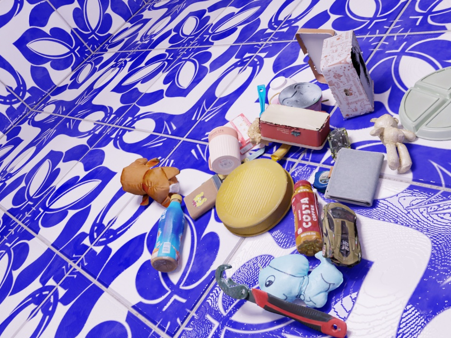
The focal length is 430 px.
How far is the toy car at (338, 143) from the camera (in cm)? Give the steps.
Edges: (329, 133), (336, 158)
Physical span ~ 6.0 cm
Span in pixels = sqrt((336 - 329)**2 + (158 - 133)**2) = 26 px
Distance = focal length * physical span / span in pixels = 430 * 6.0 / 26 = 99.2 cm
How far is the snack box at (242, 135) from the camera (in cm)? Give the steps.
Edges: (234, 117), (251, 148)
Physical span ~ 10.2 cm
Span in pixels = sqrt((251 - 234)**2 + (148 - 117)**2) = 35 px
Distance = focal length * physical span / span in pixels = 430 * 10.2 / 35 = 125.3 cm
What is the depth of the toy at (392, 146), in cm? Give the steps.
Edges: (374, 117), (406, 172)
Physical span ~ 13.6 cm
Span in pixels = sqrt((406 - 374)**2 + (172 - 117)**2) = 64 px
Distance = focal length * physical span / span in pixels = 430 * 13.6 / 64 = 91.4 cm
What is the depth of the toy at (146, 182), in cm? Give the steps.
Edges: (120, 182), (178, 182)
Physical span ~ 16.5 cm
Span in pixels = 178 - 120 = 58 px
Distance = focal length * physical span / span in pixels = 430 * 16.5 / 58 = 122.3 cm
